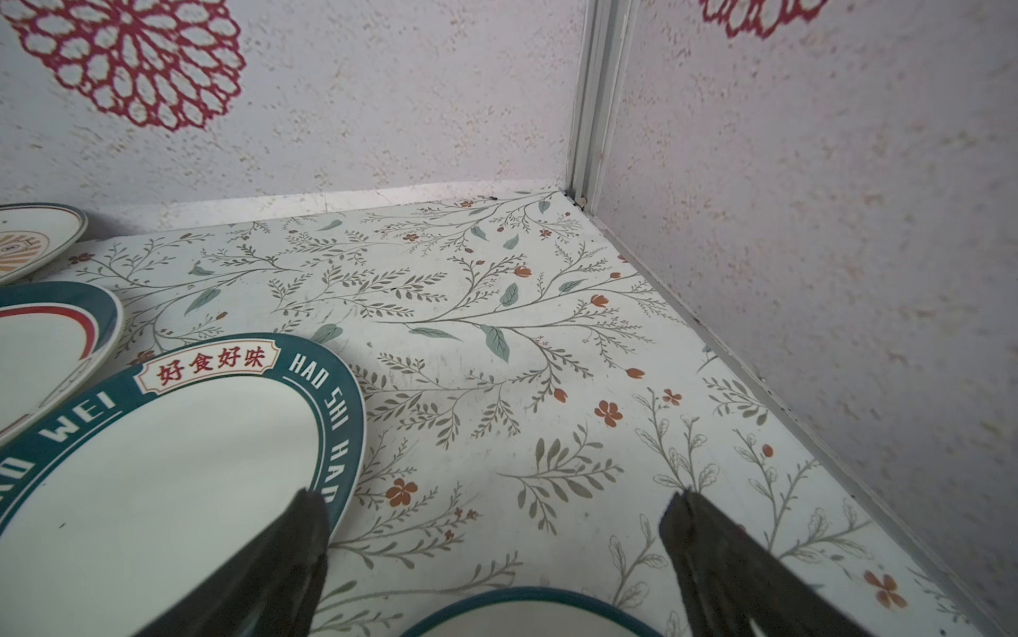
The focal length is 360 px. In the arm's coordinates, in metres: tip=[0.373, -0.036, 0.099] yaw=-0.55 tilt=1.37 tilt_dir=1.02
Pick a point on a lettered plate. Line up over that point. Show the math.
Lettered plate: at (164, 465)
Spot straight below the gripper: (502, 601)
Error right in the image ≈ -0.177 m
Error up in the image ≈ 0.058 m
Image right, in the arm's axes = (cos(yaw), sin(yaw)) = (cos(-0.55), sin(-0.55)) = (0.853, -0.523)
Image up, in the arm's axes = (-sin(yaw), cos(yaw)) = (0.523, 0.853)
Move = error right · image right + error up · image up = -0.177 · (0.853, -0.523) + 0.058 · (0.523, 0.853) = (-0.121, 0.142) m
New position = tip + move = (0.373, -0.036) + (-0.121, 0.142) = (0.252, 0.106) m
Length of the move = √((-0.121)² + 0.142²) = 0.187 m
Lined up before the move (within 0.02 m)? 0.187 ≥ 0.02, so no
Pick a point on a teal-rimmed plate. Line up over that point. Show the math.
Teal-rimmed plate: at (532, 611)
Spot straight below the gripper: (502, 601)
Error right in the image ≈ 0.012 m
Error up in the image ≈ -0.002 m
Image right, in the arm's axes = (cos(yaw), sin(yaw)) = (cos(-0.55), sin(-0.55)) = (0.853, -0.523)
Image up, in the arm's axes = (-sin(yaw), cos(yaw)) = (0.523, 0.853)
Move = error right · image right + error up · image up = 0.012 · (0.853, -0.523) + (-0.002) · (0.523, 0.853) = (0.009, -0.008) m
New position = tip + move = (0.373, -0.036) + (0.009, -0.008) = (0.382, -0.044) m
Length of the move = √(0.009² + (-0.008)²) = 0.012 m
Lined up before the move (within 0.02 m)? 0.012 < 0.02, so yes
